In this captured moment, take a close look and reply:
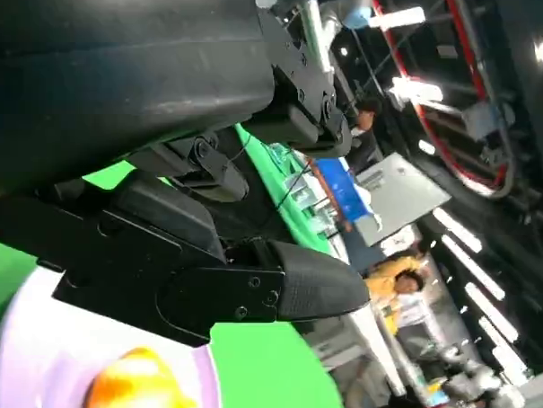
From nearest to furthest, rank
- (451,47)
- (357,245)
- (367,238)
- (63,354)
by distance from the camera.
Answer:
(63,354)
(367,238)
(357,245)
(451,47)

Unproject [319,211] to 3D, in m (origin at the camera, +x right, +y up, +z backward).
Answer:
(0.149, -0.023, -1.084)

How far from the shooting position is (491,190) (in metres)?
4.710

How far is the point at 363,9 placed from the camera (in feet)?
5.121

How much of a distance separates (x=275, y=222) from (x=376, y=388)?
331.4 cm

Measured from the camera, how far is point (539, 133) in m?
3.612

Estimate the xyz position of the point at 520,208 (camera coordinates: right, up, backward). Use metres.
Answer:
(3.189, -0.064, -4.405)

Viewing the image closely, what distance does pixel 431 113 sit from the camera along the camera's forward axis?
5.772 m

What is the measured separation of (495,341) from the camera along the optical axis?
16.810ft

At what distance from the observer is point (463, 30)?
3843 mm

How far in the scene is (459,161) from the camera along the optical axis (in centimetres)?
562.3

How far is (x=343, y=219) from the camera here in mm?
1101

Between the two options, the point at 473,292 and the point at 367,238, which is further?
the point at 473,292

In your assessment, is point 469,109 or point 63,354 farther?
point 469,109

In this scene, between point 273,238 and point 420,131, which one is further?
point 420,131

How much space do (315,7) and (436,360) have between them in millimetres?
2282

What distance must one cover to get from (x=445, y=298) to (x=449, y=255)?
2.202 ft

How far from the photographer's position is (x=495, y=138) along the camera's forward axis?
4.363 meters

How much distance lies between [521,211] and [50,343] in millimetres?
5335

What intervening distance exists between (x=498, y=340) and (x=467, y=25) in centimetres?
438.8

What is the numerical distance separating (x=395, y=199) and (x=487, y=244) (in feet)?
15.922

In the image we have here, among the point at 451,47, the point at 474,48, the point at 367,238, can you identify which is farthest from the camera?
the point at 451,47

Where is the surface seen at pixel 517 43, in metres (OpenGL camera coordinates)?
(2.417, 1.583, -3.358)
